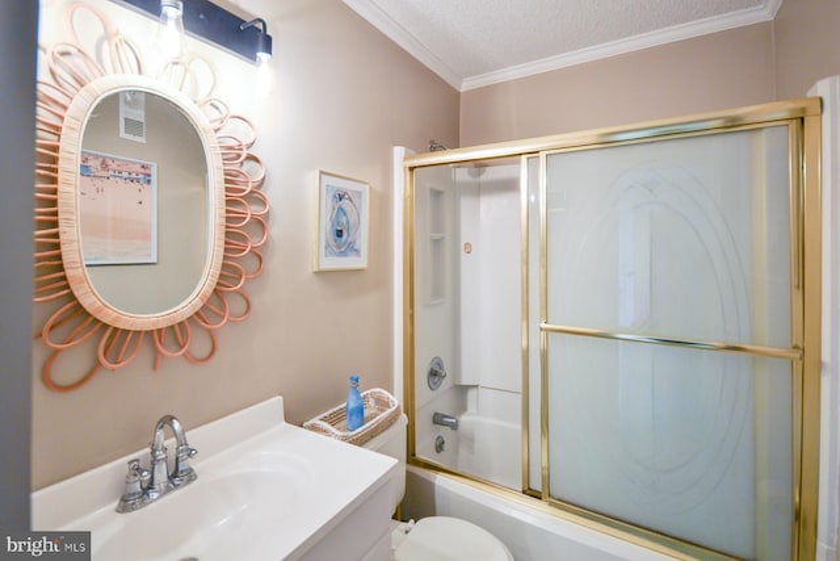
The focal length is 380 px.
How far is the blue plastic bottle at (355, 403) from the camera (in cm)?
137.0
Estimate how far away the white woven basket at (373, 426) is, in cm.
143.4
